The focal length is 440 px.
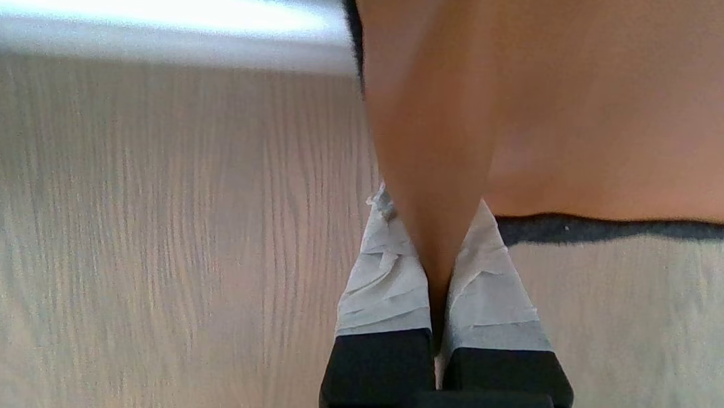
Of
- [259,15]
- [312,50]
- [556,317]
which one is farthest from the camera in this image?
[556,317]

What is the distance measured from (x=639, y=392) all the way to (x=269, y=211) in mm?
465

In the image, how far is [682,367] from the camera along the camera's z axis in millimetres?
496

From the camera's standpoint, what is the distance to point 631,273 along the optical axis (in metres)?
0.437

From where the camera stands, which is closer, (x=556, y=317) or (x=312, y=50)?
(x=312, y=50)

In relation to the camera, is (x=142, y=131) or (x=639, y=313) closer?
(x=142, y=131)

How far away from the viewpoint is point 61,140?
28.2cm

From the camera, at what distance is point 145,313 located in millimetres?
324

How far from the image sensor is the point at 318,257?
34.6 centimetres

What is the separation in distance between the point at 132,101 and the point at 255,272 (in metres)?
0.143

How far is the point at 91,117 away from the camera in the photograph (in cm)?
28.3

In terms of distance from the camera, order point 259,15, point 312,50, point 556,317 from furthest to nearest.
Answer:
1. point 556,317
2. point 312,50
3. point 259,15

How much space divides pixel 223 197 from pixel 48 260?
4.64 inches

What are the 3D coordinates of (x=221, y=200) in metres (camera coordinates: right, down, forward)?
(-0.098, -0.002, 0.317)

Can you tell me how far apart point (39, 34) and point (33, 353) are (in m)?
0.209

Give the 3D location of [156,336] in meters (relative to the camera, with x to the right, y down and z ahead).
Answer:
(-0.150, 0.097, 0.330)

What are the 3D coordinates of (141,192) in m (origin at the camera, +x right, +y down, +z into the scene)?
(-0.147, -0.008, 0.302)

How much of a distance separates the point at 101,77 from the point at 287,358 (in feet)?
0.793

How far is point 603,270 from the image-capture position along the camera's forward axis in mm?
426

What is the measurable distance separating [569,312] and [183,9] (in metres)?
0.413

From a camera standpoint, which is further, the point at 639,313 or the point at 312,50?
the point at 639,313

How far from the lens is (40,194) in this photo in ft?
0.943

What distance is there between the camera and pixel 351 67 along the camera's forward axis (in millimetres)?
316
